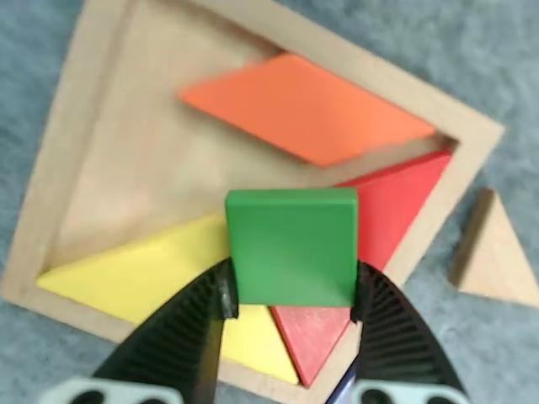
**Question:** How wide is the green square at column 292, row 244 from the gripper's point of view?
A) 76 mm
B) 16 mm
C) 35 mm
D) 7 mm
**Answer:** C

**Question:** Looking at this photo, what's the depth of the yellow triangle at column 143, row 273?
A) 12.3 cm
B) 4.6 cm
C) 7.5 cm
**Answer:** A

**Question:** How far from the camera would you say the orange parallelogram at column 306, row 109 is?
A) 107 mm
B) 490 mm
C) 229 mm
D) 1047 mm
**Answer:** A

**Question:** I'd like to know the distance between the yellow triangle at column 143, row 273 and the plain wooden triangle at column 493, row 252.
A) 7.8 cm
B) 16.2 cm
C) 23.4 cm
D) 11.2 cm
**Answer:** D

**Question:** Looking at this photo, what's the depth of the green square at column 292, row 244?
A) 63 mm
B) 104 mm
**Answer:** B

